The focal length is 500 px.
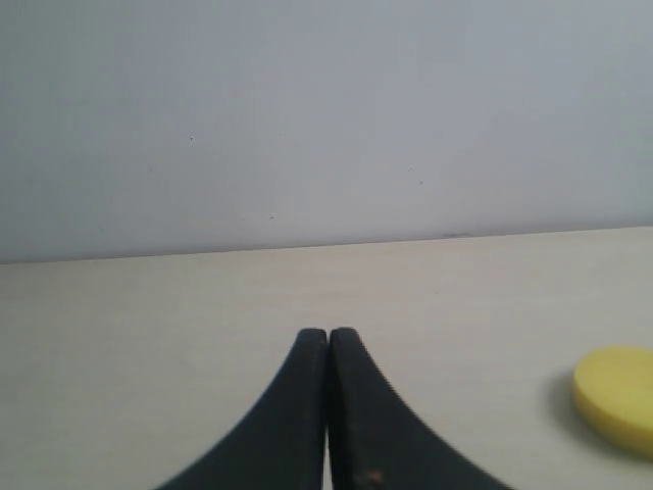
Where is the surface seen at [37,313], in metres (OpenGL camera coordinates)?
(-0.339, -0.104, -0.598)

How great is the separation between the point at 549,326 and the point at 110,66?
0.583m

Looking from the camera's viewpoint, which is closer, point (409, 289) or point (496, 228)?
point (409, 289)

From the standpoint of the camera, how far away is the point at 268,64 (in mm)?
626

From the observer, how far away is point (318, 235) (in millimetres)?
726

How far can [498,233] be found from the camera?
0.725 meters

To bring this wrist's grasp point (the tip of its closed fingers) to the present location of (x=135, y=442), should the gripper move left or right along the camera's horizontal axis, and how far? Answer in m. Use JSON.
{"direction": "left", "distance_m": 0.150}

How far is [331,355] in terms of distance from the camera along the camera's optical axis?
10.0 cm

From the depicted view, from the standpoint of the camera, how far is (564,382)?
16.78 inches

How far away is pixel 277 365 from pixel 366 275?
19.1 centimetres

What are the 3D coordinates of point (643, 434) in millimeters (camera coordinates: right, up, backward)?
(217, -142, -345)

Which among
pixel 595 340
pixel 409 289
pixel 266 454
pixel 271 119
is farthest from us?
pixel 271 119

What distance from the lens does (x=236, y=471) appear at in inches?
2.48

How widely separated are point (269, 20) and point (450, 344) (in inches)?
16.59

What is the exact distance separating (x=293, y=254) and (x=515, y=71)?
1.209 feet

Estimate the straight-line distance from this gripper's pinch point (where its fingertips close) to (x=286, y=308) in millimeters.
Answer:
453

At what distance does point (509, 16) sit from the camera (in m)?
0.602

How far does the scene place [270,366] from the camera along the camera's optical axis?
475mm

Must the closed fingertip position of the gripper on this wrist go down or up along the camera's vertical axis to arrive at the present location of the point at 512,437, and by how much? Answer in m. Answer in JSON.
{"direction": "down", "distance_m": 0.125}

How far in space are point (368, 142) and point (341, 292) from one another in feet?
0.683

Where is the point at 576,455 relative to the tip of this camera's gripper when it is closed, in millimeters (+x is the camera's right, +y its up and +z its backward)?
(178, -130, -238)

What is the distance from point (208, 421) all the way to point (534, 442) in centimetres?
25.3

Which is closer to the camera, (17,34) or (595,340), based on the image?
(595,340)

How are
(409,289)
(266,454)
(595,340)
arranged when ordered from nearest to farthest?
(266,454)
(595,340)
(409,289)

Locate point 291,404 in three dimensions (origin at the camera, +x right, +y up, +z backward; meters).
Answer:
(-0.005, -0.029, -0.082)

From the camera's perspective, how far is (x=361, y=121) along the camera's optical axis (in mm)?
656
